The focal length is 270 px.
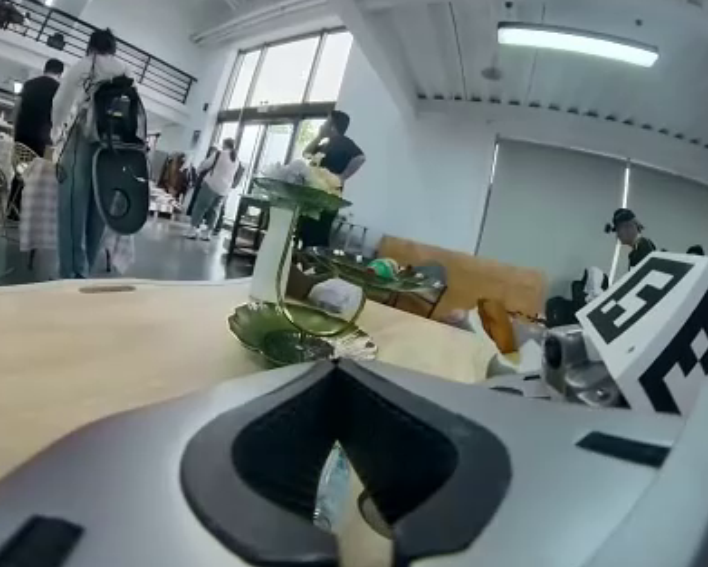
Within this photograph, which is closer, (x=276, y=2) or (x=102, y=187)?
(x=102, y=187)

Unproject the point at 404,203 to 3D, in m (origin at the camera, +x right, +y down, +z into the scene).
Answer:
(0.665, -1.011, 3.398)

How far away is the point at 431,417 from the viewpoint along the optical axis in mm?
71

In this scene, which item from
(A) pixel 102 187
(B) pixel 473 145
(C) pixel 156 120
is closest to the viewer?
(A) pixel 102 187

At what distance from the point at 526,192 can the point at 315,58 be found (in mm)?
3949

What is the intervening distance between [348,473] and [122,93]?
1638 mm

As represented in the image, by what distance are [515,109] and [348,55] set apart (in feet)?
8.62

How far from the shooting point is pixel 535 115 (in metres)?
2.66

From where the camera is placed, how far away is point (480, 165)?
3.04 m

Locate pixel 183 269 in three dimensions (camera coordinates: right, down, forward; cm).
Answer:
(-149.4, -8.6, 215.5)

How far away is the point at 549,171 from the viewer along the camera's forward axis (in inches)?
111.94

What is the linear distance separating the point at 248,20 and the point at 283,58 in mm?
1082

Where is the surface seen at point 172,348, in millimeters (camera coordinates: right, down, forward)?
(-255, 103, 348)

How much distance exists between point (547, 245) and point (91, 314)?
385.6 cm

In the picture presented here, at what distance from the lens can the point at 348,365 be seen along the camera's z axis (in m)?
0.10

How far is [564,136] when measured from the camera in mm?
2603

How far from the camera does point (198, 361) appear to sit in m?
0.34

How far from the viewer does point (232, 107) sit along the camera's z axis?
4.52m

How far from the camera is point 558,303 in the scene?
291.8cm

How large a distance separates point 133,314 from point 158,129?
6.83m

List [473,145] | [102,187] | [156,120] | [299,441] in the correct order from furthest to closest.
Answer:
[156,120] > [473,145] > [102,187] > [299,441]

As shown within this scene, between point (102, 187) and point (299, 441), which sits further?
point (102, 187)

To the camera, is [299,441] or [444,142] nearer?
[299,441]
